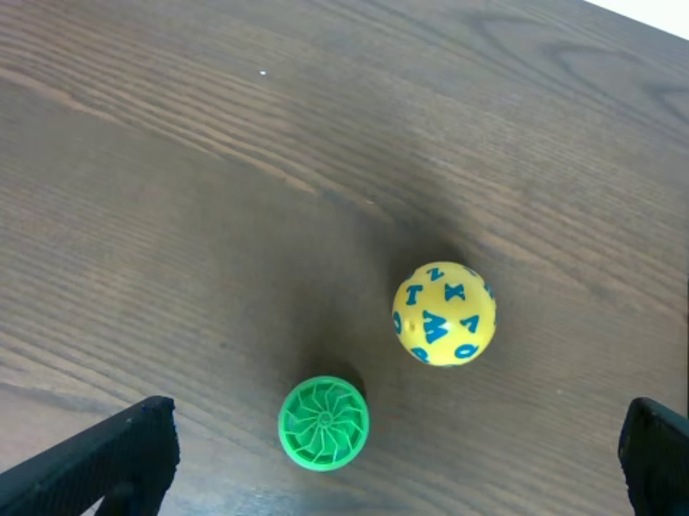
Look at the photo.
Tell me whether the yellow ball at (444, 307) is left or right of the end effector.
right
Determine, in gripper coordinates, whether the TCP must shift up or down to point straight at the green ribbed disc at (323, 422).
down
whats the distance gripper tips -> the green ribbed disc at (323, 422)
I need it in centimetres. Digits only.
18.1
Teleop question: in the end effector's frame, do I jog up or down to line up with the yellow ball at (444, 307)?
down
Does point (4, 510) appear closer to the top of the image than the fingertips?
no
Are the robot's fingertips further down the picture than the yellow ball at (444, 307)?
yes
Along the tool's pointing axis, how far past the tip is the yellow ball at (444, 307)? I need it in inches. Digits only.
6.1
